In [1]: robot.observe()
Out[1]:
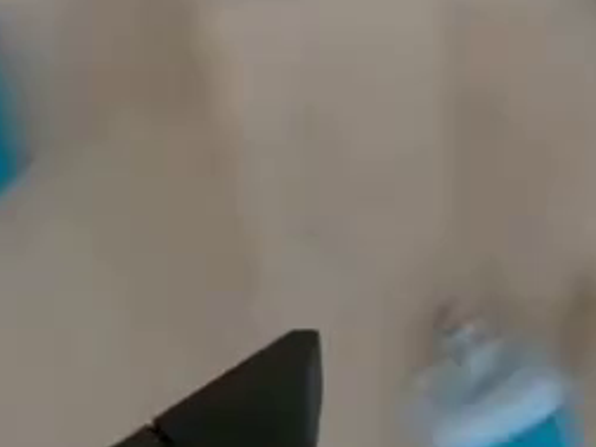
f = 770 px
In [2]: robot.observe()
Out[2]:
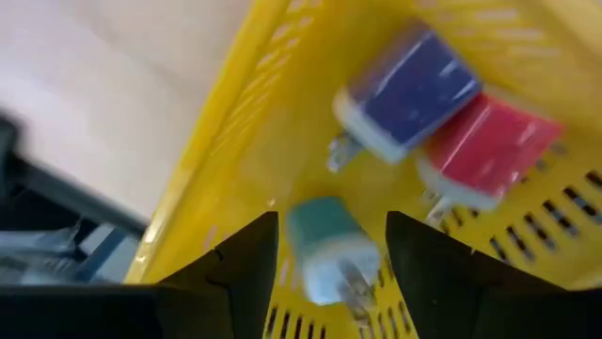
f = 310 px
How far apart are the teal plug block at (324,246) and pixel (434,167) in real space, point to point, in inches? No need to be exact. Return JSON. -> {"answer_in": 2}
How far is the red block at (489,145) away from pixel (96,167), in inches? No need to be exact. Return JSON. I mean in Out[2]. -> {"answer_in": 7}
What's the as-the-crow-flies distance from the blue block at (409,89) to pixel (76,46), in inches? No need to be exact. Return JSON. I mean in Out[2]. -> {"answer_in": 5}
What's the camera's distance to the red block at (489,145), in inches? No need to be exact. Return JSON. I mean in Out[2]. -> {"answer_in": 3}
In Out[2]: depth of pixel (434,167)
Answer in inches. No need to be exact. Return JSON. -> {"answer_in": 4}
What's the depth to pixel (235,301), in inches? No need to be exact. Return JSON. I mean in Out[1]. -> {"answer_in": 7}
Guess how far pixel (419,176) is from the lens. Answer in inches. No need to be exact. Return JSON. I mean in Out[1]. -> {"answer_in": 6}
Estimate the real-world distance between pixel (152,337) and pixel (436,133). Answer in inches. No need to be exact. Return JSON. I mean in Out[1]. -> {"answer_in": 3}
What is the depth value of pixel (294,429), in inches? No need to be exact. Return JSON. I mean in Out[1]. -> {"answer_in": 4}
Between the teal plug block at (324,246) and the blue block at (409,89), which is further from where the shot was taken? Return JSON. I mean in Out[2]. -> {"answer": "teal plug block"}
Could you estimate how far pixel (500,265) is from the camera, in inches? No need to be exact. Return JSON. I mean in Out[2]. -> {"answer_in": 3}
